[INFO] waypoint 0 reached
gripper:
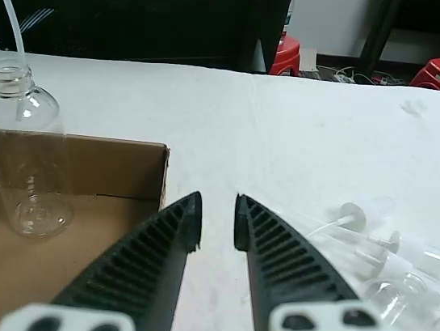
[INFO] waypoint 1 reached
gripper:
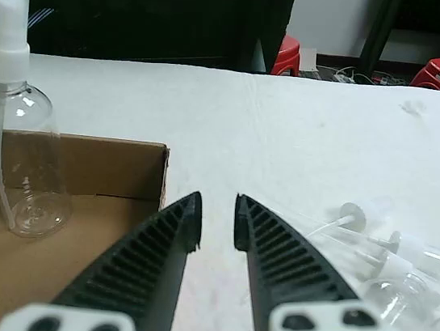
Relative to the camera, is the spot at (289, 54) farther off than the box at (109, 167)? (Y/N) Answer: Y.
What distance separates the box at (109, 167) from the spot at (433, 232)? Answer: 27.2 centimeters.
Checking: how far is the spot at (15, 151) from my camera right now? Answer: 21.6 centimeters.
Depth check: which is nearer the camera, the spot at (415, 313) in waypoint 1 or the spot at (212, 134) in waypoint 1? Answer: The spot at (415, 313) in waypoint 1.
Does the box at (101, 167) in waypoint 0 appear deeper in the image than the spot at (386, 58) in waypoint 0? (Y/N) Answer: N.
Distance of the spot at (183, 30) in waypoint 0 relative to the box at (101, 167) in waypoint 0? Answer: 34.1 centimeters.
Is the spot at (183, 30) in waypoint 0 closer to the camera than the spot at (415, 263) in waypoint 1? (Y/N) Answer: N.
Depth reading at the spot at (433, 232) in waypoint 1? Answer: 31.2 centimeters.
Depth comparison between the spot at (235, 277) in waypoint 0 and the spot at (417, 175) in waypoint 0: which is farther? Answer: The spot at (417, 175) in waypoint 0.
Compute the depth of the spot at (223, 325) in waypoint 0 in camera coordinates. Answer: 24.3 centimeters.
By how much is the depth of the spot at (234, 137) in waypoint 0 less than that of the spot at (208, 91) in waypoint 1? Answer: 6.8 centimeters.
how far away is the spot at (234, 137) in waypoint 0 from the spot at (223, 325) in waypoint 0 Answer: 19.9 centimeters.
